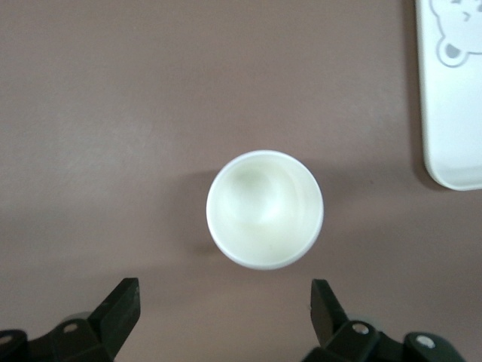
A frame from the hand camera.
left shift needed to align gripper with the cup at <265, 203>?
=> no
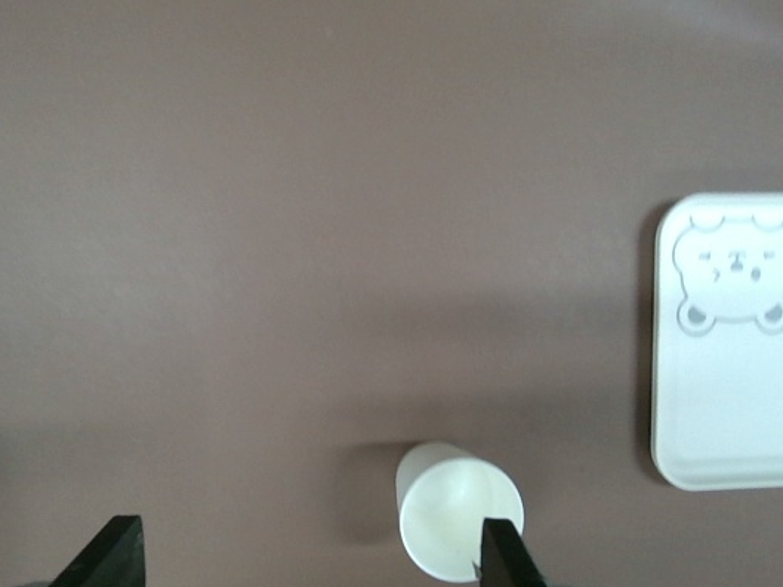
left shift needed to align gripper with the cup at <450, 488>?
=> no
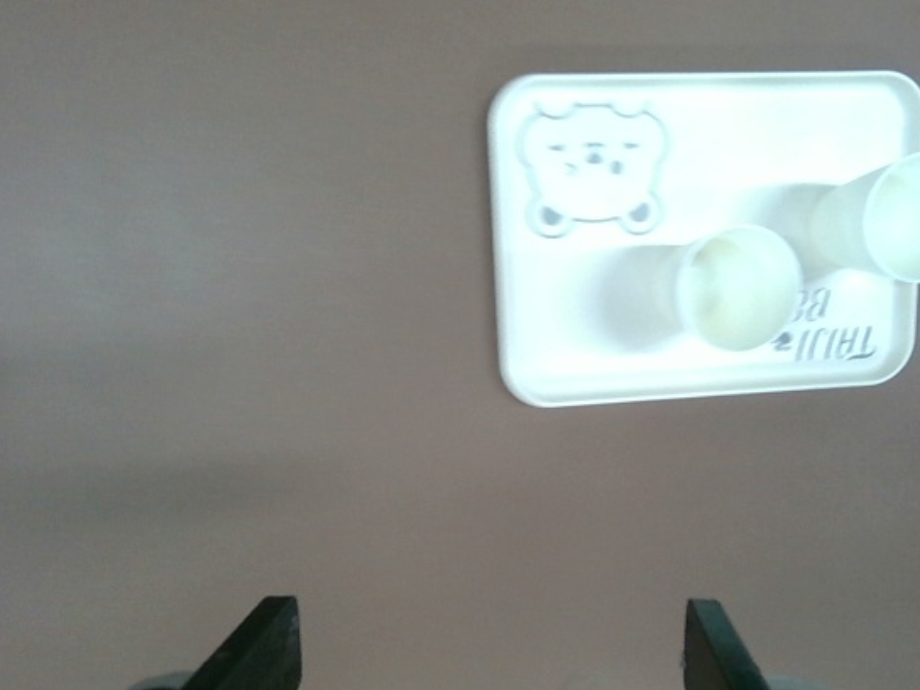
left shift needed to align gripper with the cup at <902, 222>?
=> no
